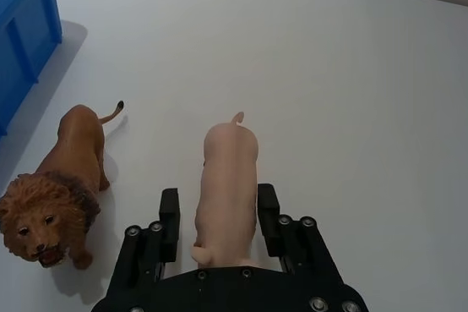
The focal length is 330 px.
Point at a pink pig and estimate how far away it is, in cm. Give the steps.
Position in the image: (225, 210)
Opposite edges: (201, 189), (256, 190)
Span in pixels = sqrt((256 - 201)^2 + (190 - 189)^2) = 55 px
Real span ≈ 2.7 cm
Distance from the camera = focal length * real span / span in pixels = 330 * 2.7 / 55 = 16.2 cm
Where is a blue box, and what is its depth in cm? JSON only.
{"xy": [1, 32], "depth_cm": 18.0}
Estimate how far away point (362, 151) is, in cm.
24.1
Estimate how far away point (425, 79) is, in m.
0.315
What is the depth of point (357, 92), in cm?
28.7
